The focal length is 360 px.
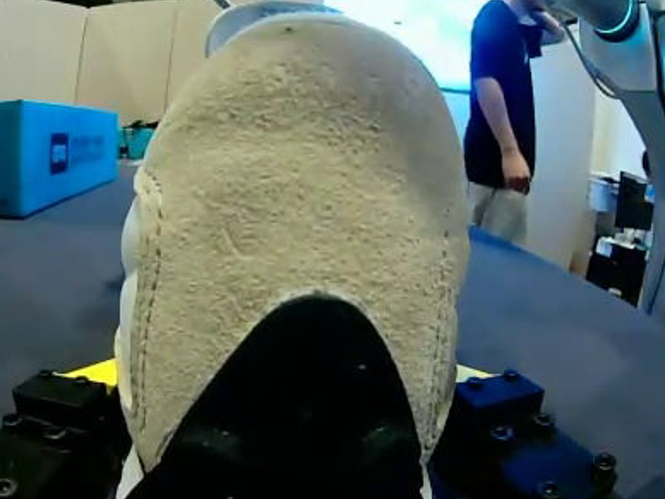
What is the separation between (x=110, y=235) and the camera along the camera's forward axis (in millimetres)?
312

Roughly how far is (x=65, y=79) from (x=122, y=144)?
118.3 centimetres

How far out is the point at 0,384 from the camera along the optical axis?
0.10 meters

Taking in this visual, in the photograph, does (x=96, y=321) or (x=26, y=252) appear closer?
(x=96, y=321)

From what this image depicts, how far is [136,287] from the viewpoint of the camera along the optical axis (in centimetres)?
5.5

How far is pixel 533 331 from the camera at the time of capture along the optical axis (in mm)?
225

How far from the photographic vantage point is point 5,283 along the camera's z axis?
0.17m

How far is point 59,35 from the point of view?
5.670ft

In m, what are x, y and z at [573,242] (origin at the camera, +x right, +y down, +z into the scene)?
(1.941, -0.007, 2.440)

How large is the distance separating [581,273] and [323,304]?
10.096 feet

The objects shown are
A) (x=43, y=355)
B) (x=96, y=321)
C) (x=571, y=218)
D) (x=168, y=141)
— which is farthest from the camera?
(x=571, y=218)

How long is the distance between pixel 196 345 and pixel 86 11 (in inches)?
126.35

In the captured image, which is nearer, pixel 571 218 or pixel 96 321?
pixel 96 321

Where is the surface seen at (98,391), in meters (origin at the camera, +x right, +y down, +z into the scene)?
(-0.050, 0.033, 0.064)

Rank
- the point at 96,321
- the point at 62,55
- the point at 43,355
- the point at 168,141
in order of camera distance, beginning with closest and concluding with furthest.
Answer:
the point at 168,141 < the point at 43,355 < the point at 96,321 < the point at 62,55

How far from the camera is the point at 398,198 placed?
0.204ft

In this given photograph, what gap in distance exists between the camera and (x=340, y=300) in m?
0.06

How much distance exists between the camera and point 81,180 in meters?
0.47

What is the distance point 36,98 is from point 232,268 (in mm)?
2813

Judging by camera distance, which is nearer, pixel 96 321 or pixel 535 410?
pixel 535 410

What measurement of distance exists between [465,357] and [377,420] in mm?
154

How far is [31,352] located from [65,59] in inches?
113.84

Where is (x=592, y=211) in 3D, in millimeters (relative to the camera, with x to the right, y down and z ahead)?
(2109, -239, 2357)
